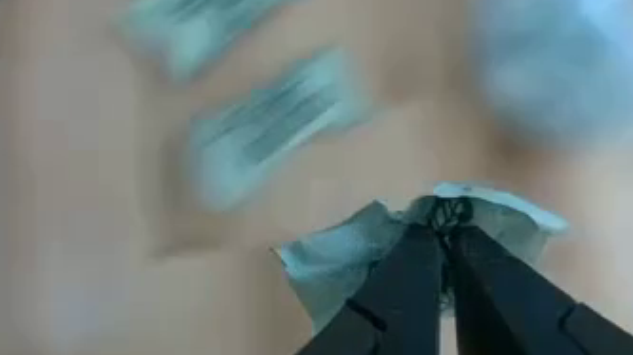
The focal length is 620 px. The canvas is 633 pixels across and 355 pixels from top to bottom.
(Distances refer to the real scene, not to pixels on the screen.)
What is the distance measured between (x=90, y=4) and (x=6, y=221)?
6.8 centimetres

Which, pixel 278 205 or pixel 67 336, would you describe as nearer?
pixel 67 336

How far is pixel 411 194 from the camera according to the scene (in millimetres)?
206

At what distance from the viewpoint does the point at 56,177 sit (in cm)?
18.2

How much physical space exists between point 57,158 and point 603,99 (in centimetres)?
15.2

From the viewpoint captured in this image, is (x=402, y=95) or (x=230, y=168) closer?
(x=230, y=168)

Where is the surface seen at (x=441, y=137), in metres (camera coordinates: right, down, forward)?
(0.044, -0.014, 0.214)

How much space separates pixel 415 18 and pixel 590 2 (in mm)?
91

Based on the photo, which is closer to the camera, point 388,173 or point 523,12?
point 523,12

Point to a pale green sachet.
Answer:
[341, 253]

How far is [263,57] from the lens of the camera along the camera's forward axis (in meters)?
0.20

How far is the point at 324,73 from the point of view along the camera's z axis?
203 millimetres

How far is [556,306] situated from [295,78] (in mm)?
139

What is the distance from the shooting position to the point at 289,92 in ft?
0.65

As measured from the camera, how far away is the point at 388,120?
210 mm

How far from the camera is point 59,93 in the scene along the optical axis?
0.616 ft

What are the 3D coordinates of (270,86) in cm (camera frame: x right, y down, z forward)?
(-1.4, -2.9, 19.7)

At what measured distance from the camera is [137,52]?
0.20 m
